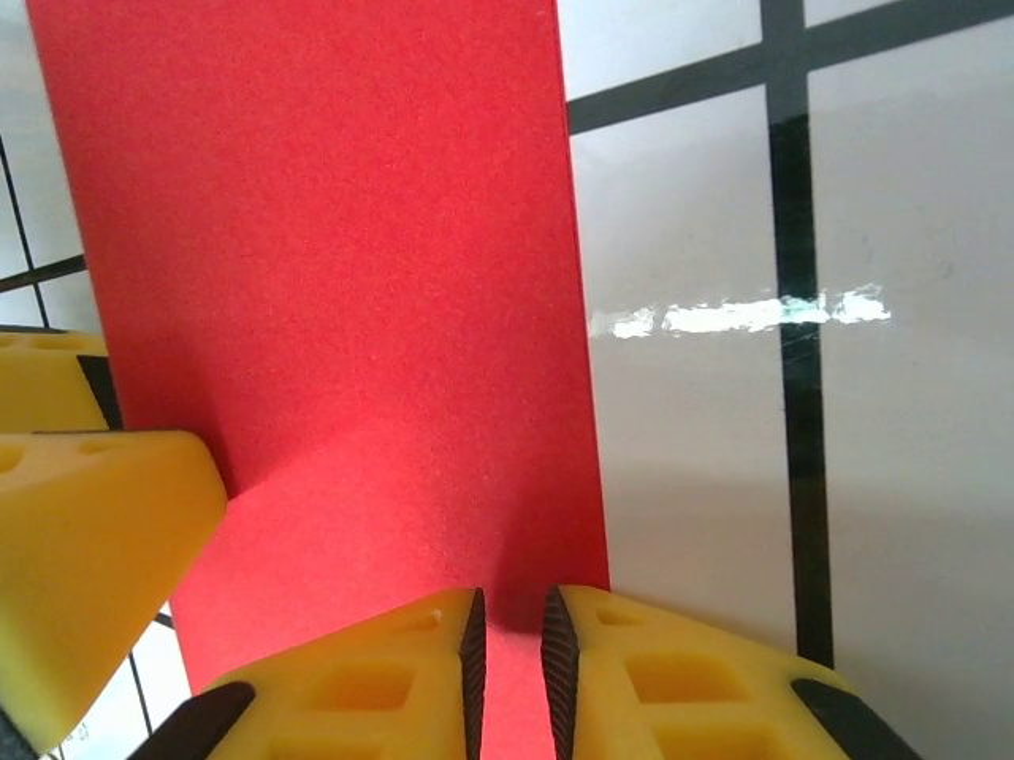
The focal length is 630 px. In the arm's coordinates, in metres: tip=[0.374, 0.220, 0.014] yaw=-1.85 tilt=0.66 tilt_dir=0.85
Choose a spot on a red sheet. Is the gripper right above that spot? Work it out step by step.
Red sheet: pixel (322, 189)
Going straight down, the gripper lands at: (527, 611)
Error right in the picture ≈ -0.032 m
Error up in the picture ≈ 0.063 m
Picture right, in the arm's axes = (cos(yaw), sin(yaw)) = (cos(-1.85), sin(-1.85)) = (-0.276, -0.961)
Picture up, in the arm's axes = (-sin(yaw), cos(yaw)) = (0.961, -0.276)
Move = error right × picture right + error up × picture up = -0.032 × (-0.276, -0.961) + 0.063 × (0.961, -0.276) = (0.069, 0.013) m
Target = tip + move = (0.374, 0.220) + (0.069, 0.013) = (0.443, 0.233) m
Length of the move = √(0.069² + 0.013²) = 0.070 m
Lined up (within 0.02 m)? 0.070 ≥ 0.02, so no
